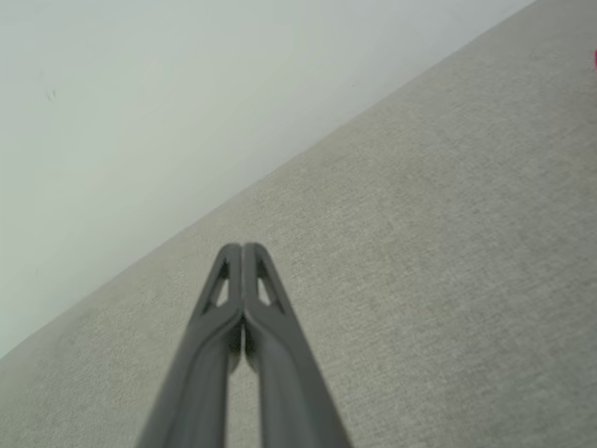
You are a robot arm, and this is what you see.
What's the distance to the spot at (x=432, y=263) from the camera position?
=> 0.239 meters
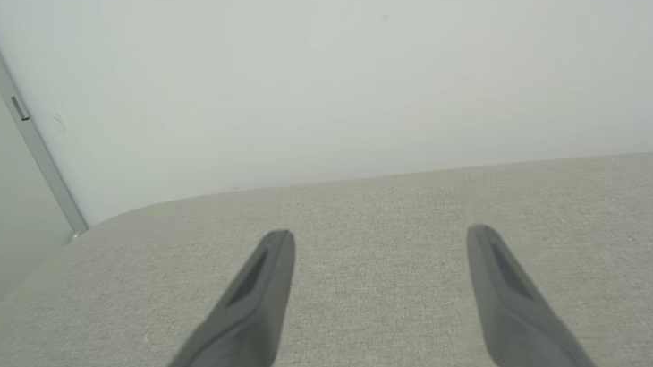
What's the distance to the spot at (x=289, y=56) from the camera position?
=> 0.645 meters
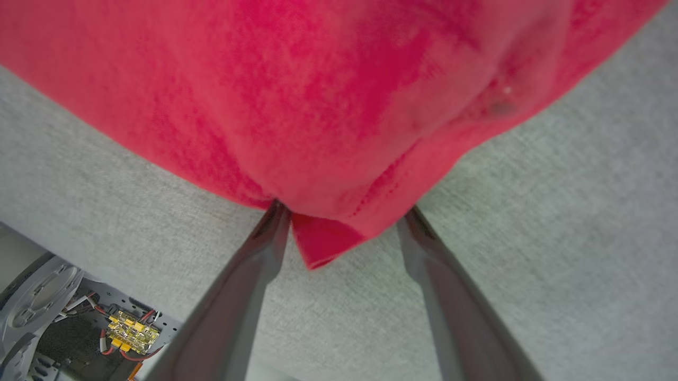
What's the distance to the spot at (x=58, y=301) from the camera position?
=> 0.302 meters
